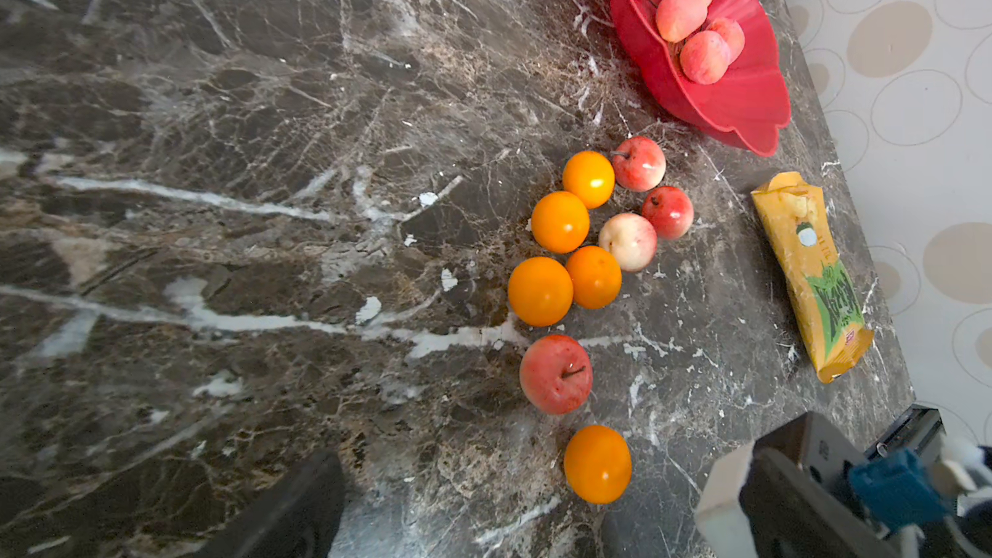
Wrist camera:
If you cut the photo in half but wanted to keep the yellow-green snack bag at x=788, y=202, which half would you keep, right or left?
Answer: Right.
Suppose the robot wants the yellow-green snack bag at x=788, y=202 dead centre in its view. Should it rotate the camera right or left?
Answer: Right.
